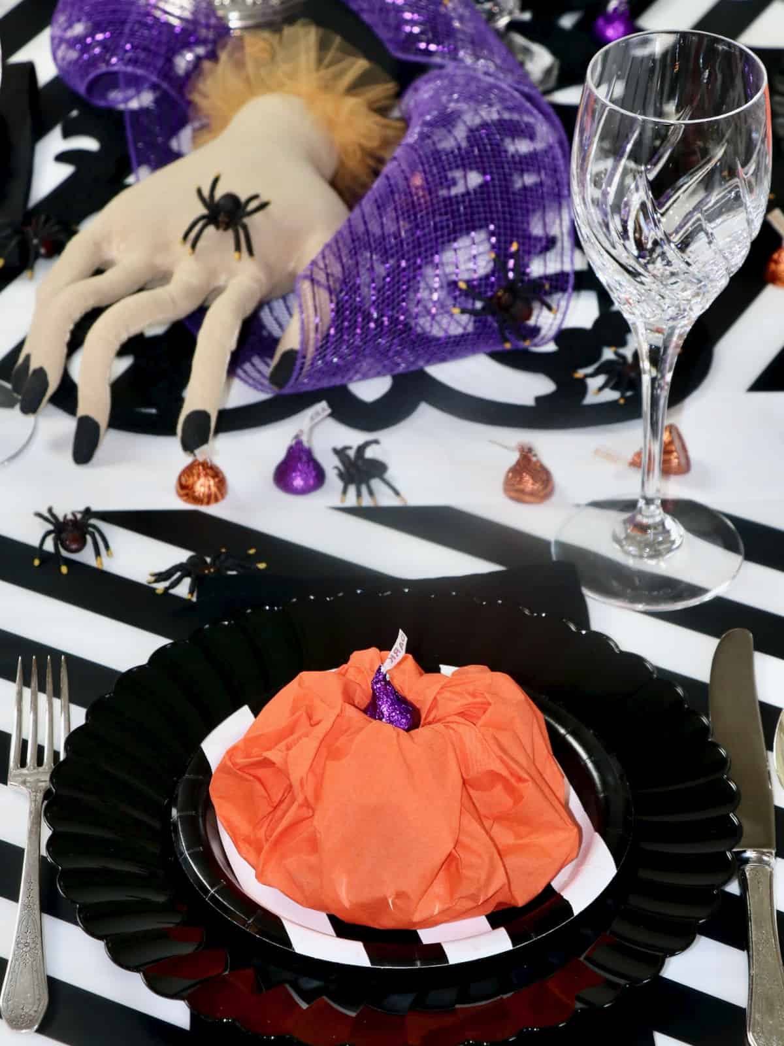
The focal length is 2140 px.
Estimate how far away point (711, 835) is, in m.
0.781
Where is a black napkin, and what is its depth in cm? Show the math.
Position in the image: (489, 588)
Endpoints: (200, 594), (579, 588)
Apparent size = √((579 − 200)² + (594 − 588)²) = 379 px
Physical size ≈ 16.8 cm
Distance = focal length × physical size ÷ apparent size = 2140 × 16.8 ÷ 379 = 94.9 cm
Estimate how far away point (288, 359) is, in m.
1.047
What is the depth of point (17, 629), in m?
0.955
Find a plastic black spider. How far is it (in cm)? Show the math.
Position in the image: (203, 570)
Endpoints: (147, 582), (264, 563)
Apparent size = √((264 − 147)² + (582 − 563)²) = 119 px
Physical size ≈ 5.3 cm
Distance = focal length × physical size ÷ apparent size = 2140 × 5.3 ÷ 119 = 95.3 cm
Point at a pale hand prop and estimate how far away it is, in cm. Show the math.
Position in the image: (183, 276)
Endpoints: (23, 411), (324, 132)
Apparent size = √((324 − 23)² + (411 − 132)²) = 410 px
Physical size ≈ 21.1 cm
Distance = focal length × physical size ÷ apparent size = 2140 × 21.1 ÷ 410 = 110.1 cm
